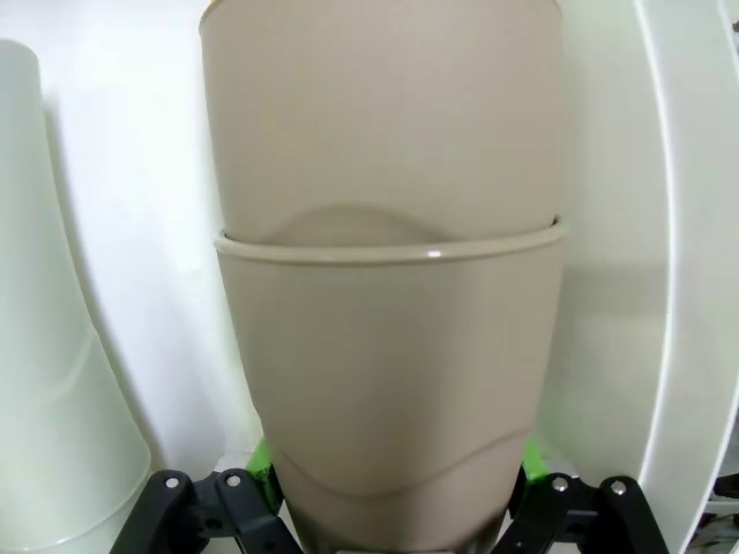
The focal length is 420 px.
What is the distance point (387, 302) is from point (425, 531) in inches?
2.19

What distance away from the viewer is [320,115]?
0.183ft

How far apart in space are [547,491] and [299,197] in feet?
0.284

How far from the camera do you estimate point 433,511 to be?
78 millimetres

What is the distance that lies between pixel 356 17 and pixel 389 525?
9.2 centimetres

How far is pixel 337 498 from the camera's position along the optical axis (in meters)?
0.080

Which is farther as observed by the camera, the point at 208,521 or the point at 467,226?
the point at 208,521

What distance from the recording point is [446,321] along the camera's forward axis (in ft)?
0.202

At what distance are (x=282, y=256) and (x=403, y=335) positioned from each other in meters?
0.022

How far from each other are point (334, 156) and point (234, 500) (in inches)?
3.03

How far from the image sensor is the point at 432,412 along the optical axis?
0.068 meters

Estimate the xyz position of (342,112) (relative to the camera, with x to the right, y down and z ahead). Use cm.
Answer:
(-0.3, -2.4, 5.5)

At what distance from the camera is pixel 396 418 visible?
0.068 m

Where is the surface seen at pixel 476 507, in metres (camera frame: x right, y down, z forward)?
(0.025, 0.049, 0.083)

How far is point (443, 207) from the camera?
5.9 cm

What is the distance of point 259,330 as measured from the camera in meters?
0.072

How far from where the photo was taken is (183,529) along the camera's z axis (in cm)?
8.1

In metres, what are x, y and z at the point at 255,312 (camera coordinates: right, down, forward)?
(-0.018, 0.004, 0.071)

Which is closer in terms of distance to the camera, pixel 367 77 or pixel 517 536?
pixel 367 77

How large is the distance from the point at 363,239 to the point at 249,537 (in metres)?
0.067
